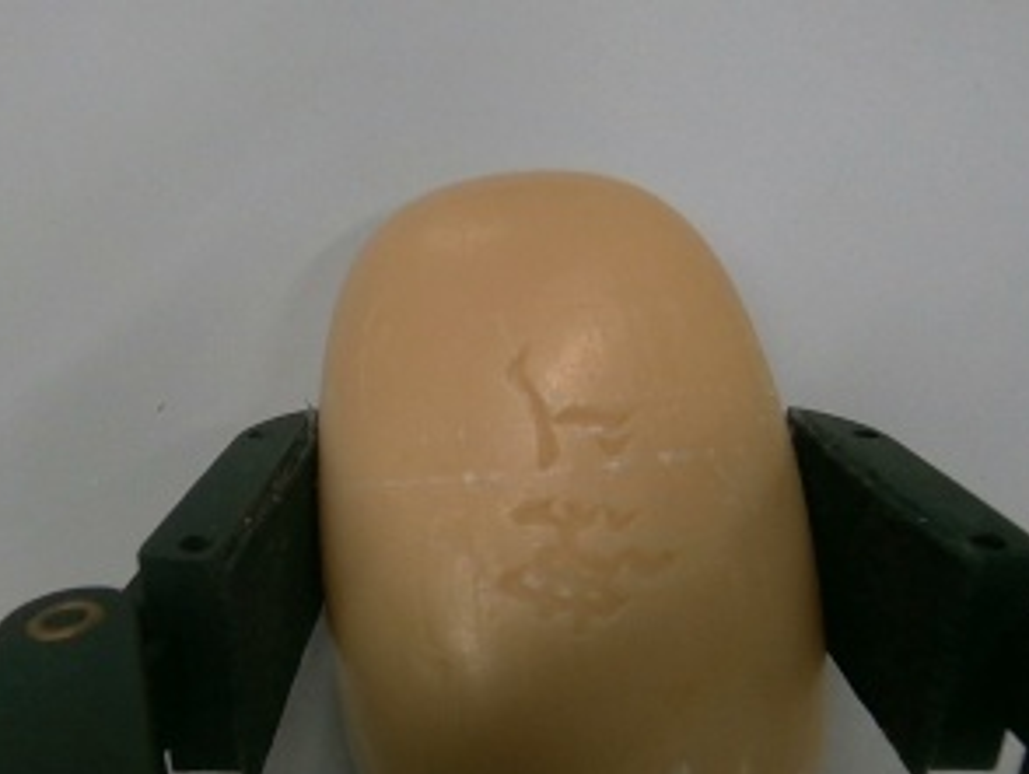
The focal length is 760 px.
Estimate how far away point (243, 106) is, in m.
0.126
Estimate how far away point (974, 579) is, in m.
0.064
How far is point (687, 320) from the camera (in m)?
0.081
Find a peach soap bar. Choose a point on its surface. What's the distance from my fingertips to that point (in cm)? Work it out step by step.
Where the fingertips would meet: at (541, 471), depth ≈ 11.4 cm
Peach soap bar: at (575, 614), depth ≈ 7.0 cm
Ahead = object depth − fingertip depth = 7.0 − 11.4 = -4.4 cm
Right of the fingertips ≈ 0.0 cm
Down from the fingertips ≈ 1.0 cm
Total distance = √(ahead² + right² + down²) = √((-4.4)² + 0.0² + 1.0²) = 4.5 cm
